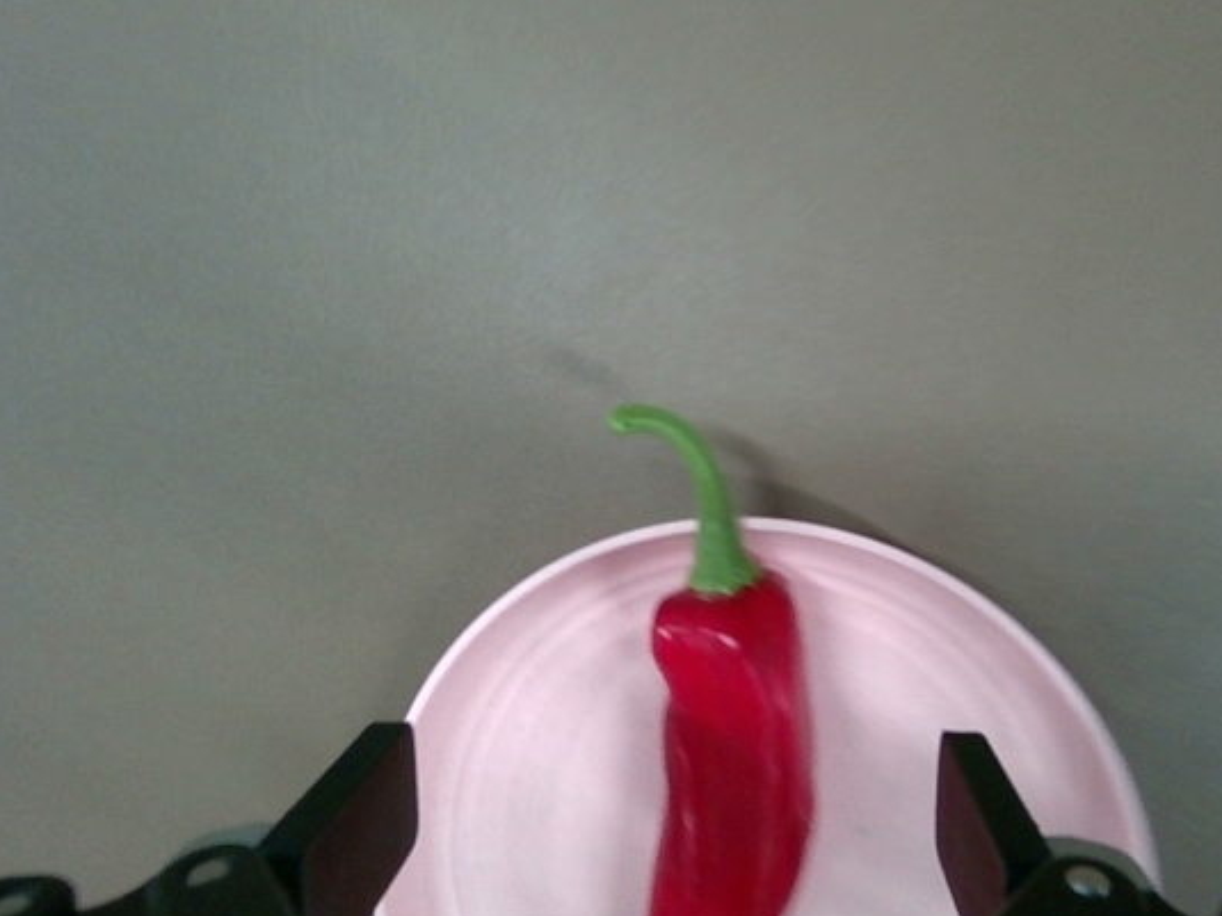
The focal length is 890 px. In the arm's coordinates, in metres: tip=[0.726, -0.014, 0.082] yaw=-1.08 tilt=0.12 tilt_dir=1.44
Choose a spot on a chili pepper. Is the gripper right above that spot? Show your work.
Chili pepper: at (722, 636)
Where the gripper would land: (709, 705)
Gap right in the image ≈ 0.004 m
Gap up in the image ≈ 0.016 m
Image right, in the arm's axes = (cos(yaw), sin(yaw)) = (cos(-1.08), sin(-1.08)) = (0.471, -0.882)
Image up, in the arm's axes = (-sin(yaw), cos(yaw)) = (0.882, 0.471)
Move = gap right × image right + gap up × image up = 0.004 × (0.471, -0.882) + 0.016 × (0.882, 0.471) = (0.016, 0.004) m
Target = tip + move = (0.726, -0.014) + (0.016, 0.004) = (0.742, -0.010) m
Distance to move = √(0.016² + 0.004²) = 0.016 m
Lined up (within 0.02 m)? 0.016 < 0.02, so yes
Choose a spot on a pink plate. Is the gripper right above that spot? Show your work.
Pink plate: at (521, 887)
Where the gripper would land: (709, 705)
Gap right in the image ≈ -0.059 m
Gap up in the image ≈ -0.064 m
Image right, in the arm's axes = (cos(yaw), sin(yaw)) = (cos(-1.08), sin(-1.08)) = (0.471, -0.882)
Image up, in the arm's axes = (-sin(yaw), cos(yaw)) = (0.882, 0.471)
Move = gap right × image right + gap up × image up = -0.059 × (0.471, -0.882) + (-0.064) × (0.882, 0.471) = (-0.084, 0.022) m
Target = tip + move = (0.726, -0.014) + (-0.084, 0.022) = (0.642, 0.008) m
Distance to move = √((-0.084)² + 0.022²) = 0.087 m
Lined up (within 0.02 m)? 0.087 ≥ 0.02, so no
